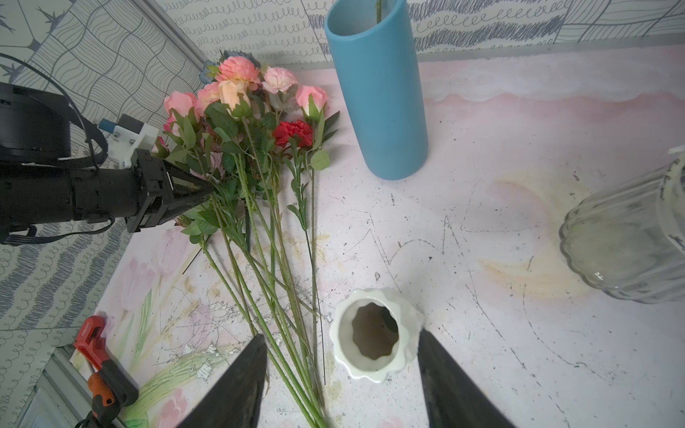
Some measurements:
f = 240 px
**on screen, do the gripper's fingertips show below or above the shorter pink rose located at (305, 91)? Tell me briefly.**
The gripper's fingertips appear below the shorter pink rose located at (305, 91) in the picture.

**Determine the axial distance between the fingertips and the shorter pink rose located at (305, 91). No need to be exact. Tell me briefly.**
About 42cm.

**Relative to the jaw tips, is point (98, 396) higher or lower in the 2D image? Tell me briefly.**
Point (98, 396) is lower in the 2D image.

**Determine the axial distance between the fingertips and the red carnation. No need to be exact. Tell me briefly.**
About 36cm.

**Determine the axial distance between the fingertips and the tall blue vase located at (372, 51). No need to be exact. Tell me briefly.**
About 17cm.

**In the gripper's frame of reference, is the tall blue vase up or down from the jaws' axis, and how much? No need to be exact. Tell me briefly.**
Estimate: 11cm up.

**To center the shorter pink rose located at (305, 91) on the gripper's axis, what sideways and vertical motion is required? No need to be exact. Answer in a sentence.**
Move 7cm left and 7cm up.

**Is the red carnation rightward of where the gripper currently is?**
no

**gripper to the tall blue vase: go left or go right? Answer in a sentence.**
Pretty sure it's right.

